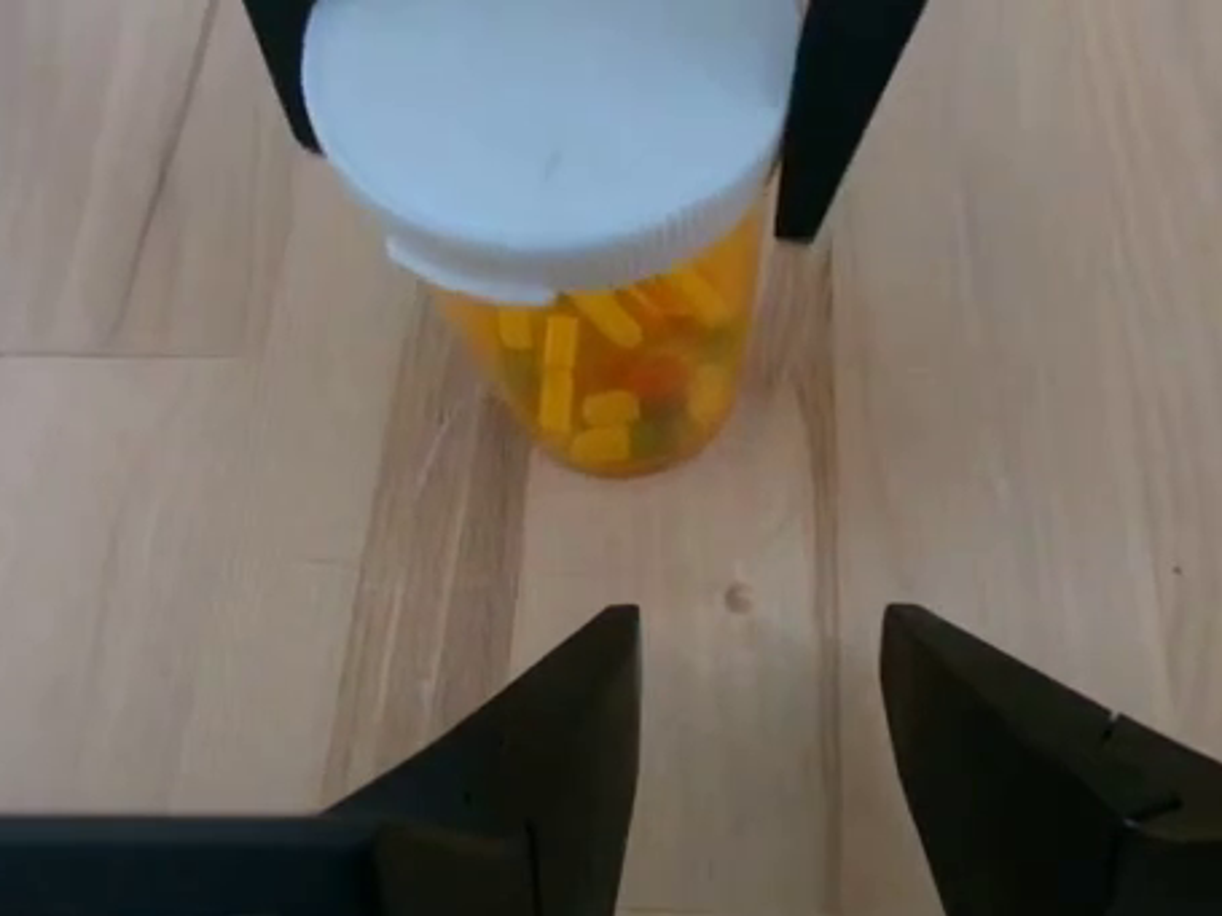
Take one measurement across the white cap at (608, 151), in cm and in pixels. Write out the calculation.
Actual span ≈ 4.0 cm
Edge pixels: (326, 151), (774, 151)
Apparent span = 774 - 326 = 448 px
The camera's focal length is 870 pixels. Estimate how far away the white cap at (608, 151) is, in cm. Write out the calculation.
Distance from the camera = focal length × actual span / apparent span = 870 × 4.0 / 448 = 7.8 cm
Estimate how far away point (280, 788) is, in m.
0.123
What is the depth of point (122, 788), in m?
0.124
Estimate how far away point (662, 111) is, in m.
0.078
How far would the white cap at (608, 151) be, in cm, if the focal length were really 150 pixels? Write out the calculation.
Distance from the camera = focal length × actual span / apparent span = 150 × 4.0 / 448 = 1.3 cm
